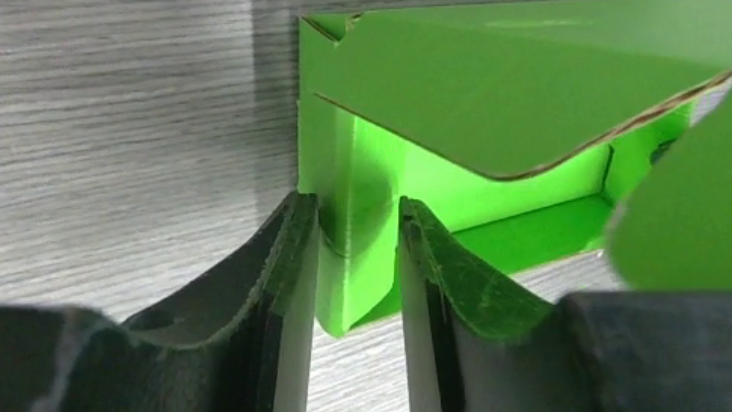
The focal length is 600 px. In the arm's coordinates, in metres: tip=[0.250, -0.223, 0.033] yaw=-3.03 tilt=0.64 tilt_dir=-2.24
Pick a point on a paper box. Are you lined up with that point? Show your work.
Paper box: at (524, 116)
Going straight down, the gripper lands at: (356, 204)
Gap right in the picture: about 0.004 m
Gap up in the picture: about 0.043 m
Picture right, in the arm's axes = (cos(yaw), sin(yaw)) = (cos(-3.03), sin(-3.03)) = (-0.994, -0.111)
Picture up, in the arm's axes = (-sin(yaw), cos(yaw)) = (0.111, -0.994)
Move = gap right * picture right + gap up * picture up = 0.004 * (-0.994, -0.111) + 0.043 * (0.111, -0.994) = (0.001, -0.043) m
Target = tip + move = (0.250, -0.223) + (0.001, -0.043) = (0.251, -0.266) m
Length of the move = sqrt(0.001^2 + (-0.043)^2) = 0.043 m
Lined up (within 0.02 m)? 0.043 >= 0.02, so no
